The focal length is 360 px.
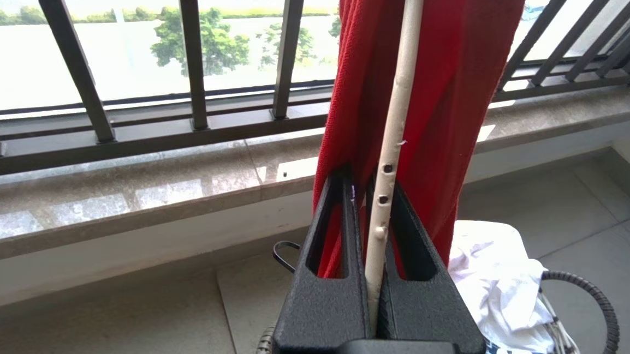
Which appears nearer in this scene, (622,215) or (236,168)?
(236,168)

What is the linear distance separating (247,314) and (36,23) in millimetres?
585

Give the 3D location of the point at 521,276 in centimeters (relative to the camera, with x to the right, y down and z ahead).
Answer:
(27.7, 13.4, 45.8)

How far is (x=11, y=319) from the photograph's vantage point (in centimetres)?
64.4

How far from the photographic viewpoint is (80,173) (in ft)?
1.772

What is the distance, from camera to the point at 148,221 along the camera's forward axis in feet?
1.774

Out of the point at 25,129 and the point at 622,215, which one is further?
the point at 622,215

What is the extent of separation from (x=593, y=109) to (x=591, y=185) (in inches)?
15.28

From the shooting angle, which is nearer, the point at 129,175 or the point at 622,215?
the point at 129,175

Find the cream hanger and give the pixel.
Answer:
[396, 123]

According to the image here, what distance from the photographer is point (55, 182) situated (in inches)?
20.63

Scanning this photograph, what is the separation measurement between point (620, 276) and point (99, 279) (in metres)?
1.303

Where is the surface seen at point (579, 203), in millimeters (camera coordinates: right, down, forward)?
(865, 87, 1117)

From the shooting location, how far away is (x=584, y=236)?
3.397 feet

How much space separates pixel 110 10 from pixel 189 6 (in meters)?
0.126

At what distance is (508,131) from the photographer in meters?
0.795

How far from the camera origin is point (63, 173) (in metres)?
0.534

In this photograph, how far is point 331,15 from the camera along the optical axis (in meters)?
0.598
